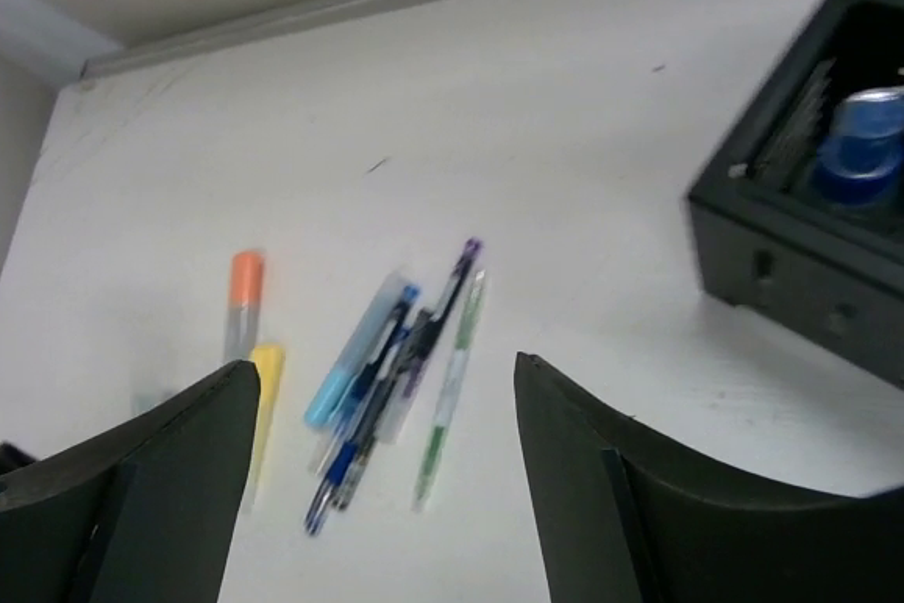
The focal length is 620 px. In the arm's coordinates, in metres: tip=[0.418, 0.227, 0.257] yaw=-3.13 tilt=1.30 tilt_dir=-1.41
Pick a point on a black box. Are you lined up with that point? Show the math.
Black box: pixel (815, 266)
Spot straight below the gripper: (598, 463)
Offset right in the picture ~ 0.105 m
Offset up in the picture ~ 0.044 m
Picture right, in the arm's axes = (cos(yaw), sin(yaw)) = (cos(-3.13), sin(-3.13)) = (-1.000, -0.012)
Picture up, in the arm's axes = (-sin(yaw), cos(yaw)) = (0.012, -1.000)
Move = offset right * picture right + offset up * picture up = 0.105 * (-1.000, -0.012) + 0.044 * (0.012, -1.000) = (-0.104, -0.045) m
Goal = tip + move = (0.418, 0.227) + (-0.104, -0.045) = (0.314, 0.182) m
Length of the move = sqrt((-0.104)**2 + (-0.045)**2) = 0.113 m
Lined up (within 0.02 m)? 0.113 >= 0.02, so no
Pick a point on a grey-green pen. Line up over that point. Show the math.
Grey-green pen: pixel (447, 402)
Spot straight below the gripper: (598, 463)
Offset right in the picture ~ -0.086 m
Offset up in the picture ~ 0.041 m
Picture right, in the arm's axes = (cos(yaw), sin(yaw)) = (cos(-3.13), sin(-3.13)) = (-1.000, -0.012)
Picture up, in the arm's axes = (-sin(yaw), cos(yaw)) = (0.012, -1.000)
Move = offset right * picture right + offset up * picture up = -0.086 * (-1.000, -0.012) + 0.041 * (0.012, -1.000) = (0.086, -0.040) m
Goal = tip + move = (0.418, 0.227) + (0.086, -0.040) = (0.504, 0.187) m
Length of the move = sqrt(0.086**2 + (-0.040)**2) = 0.095 m
Lined up already (within 0.02 m)? 0.095 >= 0.02, so no
